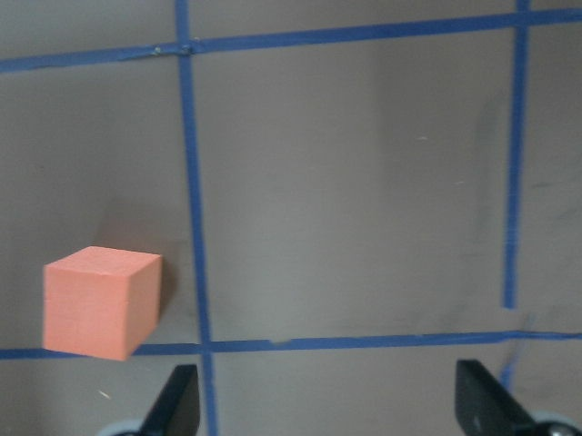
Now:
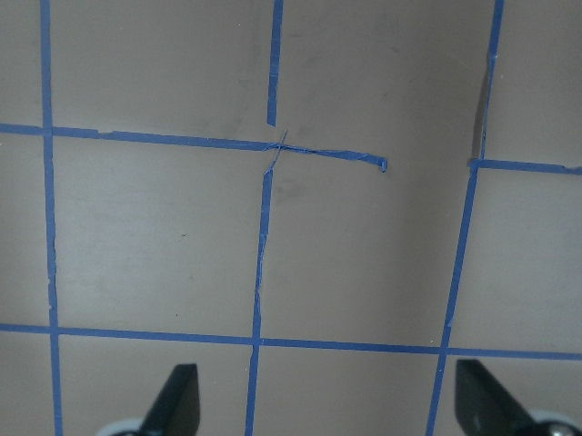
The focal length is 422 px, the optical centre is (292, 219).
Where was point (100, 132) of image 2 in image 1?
[273, 341]
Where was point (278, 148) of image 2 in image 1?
[520, 337]
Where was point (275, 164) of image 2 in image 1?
[514, 359]
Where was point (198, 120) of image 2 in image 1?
[405, 313]
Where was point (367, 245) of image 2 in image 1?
out of view
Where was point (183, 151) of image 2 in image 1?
[385, 354]
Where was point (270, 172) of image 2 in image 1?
[508, 370]
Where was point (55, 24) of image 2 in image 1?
[206, 213]
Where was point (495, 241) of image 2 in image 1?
out of view
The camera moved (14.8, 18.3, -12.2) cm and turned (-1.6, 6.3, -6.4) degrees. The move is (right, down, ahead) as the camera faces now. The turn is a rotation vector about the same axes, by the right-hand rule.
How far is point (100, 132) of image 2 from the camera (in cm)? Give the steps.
Match in image 1: (273, 341)
Lens distortion: small
Corrected for the turn = (273, 341) rotated by (1.6, -6.3, 6.4) degrees = (214, 324)
Disparity in y = 324 − 132 = 192 px
Pixels from centre = 324 − 219 = 105 px
Depth = (focal length × move down − pixels from centre × move ahead) ÷ disparity = (422 × 18.3 − 105 × (-12.2)) ÷ 192 = (7722.6 − (-1281)) ÷ 192 = 9003.6 ÷ 192 = 46.9 cm
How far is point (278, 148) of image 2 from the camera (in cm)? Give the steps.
Match in image 1: (520, 337)
Lens distortion: small
Corrected for the turn = (520, 337) rotated by (1.6, -6.3, 6.4) degrees = (449, 340)
Disparity in y = 340 − 148 = 192 px
Pixels from centre = 340 − 219 = 121 px
Depth = (focal length × move down − pixels from centre × move ahead) ÷ disparity = (422 × 18.3 − 121 × (-12.2)) ÷ 192 = (7722.6 − (-1476.2)) ÷ 192 = 9198.8 ÷ 192 = 47.9 cm
